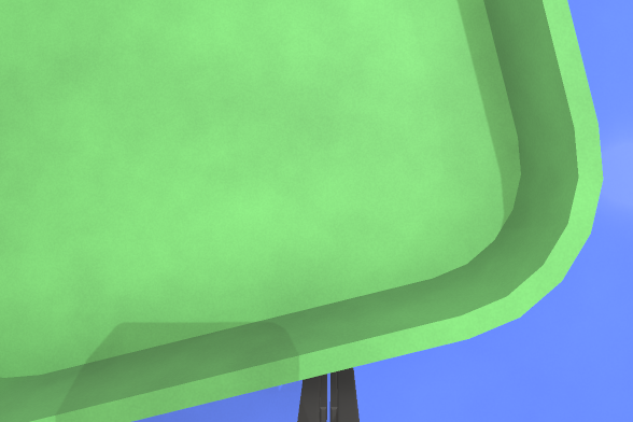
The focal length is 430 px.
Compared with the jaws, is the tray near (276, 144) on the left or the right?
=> Hmm, left.
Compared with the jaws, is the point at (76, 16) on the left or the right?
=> Hmm, left.
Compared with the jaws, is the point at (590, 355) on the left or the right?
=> Hmm, right.
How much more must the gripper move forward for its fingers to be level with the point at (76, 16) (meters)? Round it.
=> Roughly 0.03 meters ahead of the tips.
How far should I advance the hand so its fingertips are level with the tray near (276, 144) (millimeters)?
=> I'd say 26 millimeters.
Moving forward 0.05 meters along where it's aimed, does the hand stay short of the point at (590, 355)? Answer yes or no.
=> no
